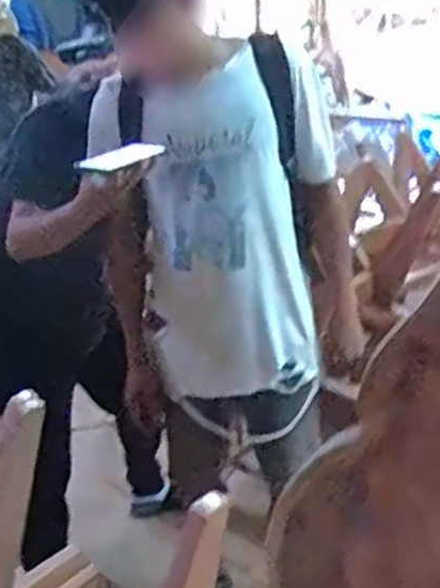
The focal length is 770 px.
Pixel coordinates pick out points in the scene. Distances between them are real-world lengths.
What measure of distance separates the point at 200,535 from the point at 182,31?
87.7 cm

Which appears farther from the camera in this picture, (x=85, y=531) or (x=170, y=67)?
(x=85, y=531)

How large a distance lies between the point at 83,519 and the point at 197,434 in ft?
1.608

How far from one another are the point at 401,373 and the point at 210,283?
1.081 meters

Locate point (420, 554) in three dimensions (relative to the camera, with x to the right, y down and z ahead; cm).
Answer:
(9.3, 12.1, 37.8)

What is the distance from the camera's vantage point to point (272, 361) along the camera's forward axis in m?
1.478

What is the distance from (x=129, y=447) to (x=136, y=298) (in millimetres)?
562

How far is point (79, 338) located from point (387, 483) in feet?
5.068

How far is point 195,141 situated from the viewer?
1392mm

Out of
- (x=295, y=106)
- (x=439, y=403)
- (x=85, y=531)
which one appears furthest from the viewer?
(x=85, y=531)

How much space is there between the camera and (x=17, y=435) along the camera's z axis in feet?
4.197

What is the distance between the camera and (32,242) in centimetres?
142.7

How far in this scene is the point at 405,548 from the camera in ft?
1.243

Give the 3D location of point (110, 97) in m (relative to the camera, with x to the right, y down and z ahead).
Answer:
(-0.212, -0.379, 1.444)

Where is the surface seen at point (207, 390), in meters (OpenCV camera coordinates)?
(-0.026, 0.189, 1.546)

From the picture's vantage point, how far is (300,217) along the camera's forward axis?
1452mm

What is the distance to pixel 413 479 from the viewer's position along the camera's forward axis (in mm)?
373

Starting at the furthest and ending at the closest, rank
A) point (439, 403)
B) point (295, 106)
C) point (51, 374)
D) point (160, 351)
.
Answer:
point (51, 374) → point (160, 351) → point (295, 106) → point (439, 403)

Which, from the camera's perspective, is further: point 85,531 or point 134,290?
point 85,531

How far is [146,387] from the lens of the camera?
1.599 meters

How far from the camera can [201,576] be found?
0.957 meters

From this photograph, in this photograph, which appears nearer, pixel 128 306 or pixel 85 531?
pixel 128 306

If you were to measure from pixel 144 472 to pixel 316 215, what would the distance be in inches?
41.19
